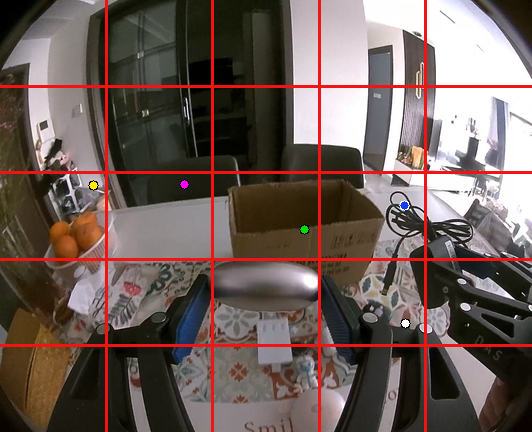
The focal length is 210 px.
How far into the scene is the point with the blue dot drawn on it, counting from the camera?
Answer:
599 millimeters, roughly.
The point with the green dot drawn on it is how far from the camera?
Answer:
Roughly 254 millimeters from the viewpoint.
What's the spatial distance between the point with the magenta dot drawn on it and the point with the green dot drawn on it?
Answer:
The distance is about 573 millimeters.
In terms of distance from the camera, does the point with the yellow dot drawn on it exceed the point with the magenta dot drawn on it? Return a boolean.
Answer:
True
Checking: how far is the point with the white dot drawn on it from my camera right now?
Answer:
Close to 273 millimeters.
